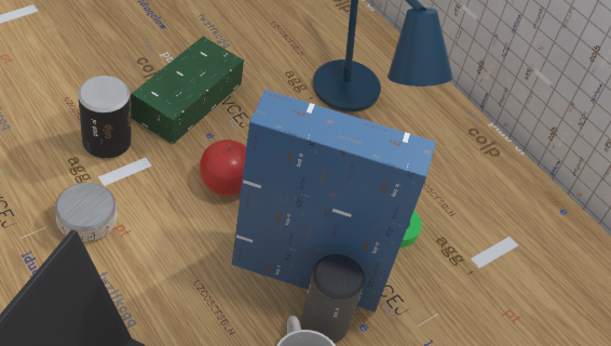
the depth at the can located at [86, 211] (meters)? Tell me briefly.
Somewhere near 1.22 metres.

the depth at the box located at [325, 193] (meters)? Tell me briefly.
Somewhere near 1.06 metres.

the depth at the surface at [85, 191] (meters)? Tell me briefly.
Somewhere near 1.24 metres.

